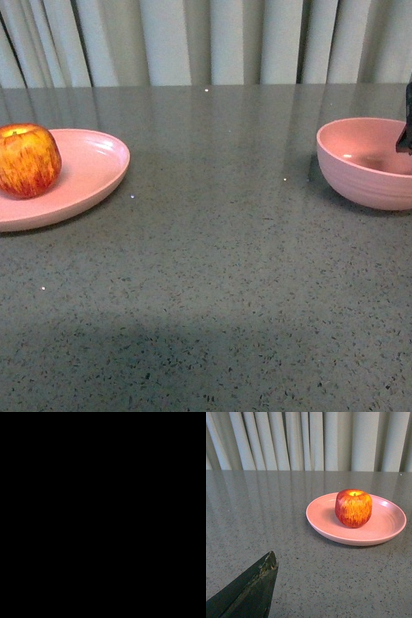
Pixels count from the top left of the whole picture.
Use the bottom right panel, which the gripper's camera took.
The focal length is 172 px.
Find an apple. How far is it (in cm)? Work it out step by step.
Location: (354, 508)
Opposite edges: (351, 527), (355, 489)
Span in pixels = √((355 - 351)² + (527 - 489)²) = 38 px
Actual span ≈ 7.2 cm
Distance = focal length × actual span / span in pixels = 172 × 7.2 / 38 = 32.6 cm
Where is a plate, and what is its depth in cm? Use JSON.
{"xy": [385, 529], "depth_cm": 32.9}
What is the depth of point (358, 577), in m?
0.235
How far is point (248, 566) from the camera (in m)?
0.250
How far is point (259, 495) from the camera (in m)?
0.481
